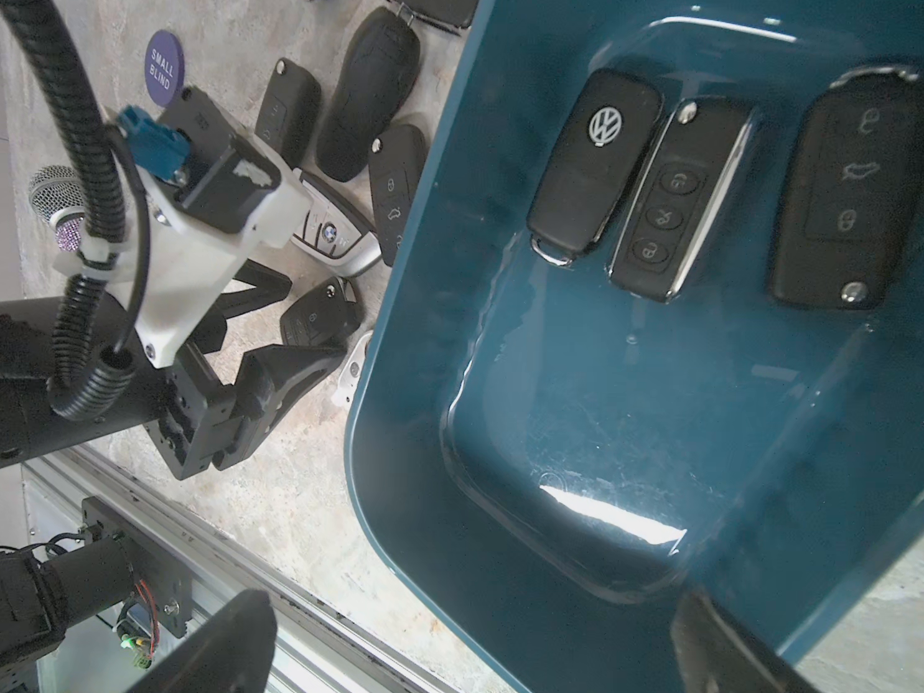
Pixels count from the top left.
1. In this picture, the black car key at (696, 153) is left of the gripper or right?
right
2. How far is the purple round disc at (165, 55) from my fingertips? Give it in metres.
0.435
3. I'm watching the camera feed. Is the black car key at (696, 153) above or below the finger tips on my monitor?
Above
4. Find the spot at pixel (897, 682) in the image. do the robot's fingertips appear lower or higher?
Higher
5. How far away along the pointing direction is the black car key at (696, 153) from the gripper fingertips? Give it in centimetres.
10.3
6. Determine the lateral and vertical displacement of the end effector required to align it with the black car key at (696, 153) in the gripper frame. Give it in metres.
right: 0.079, up: 0.085
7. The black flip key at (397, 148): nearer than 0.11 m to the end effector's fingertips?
No
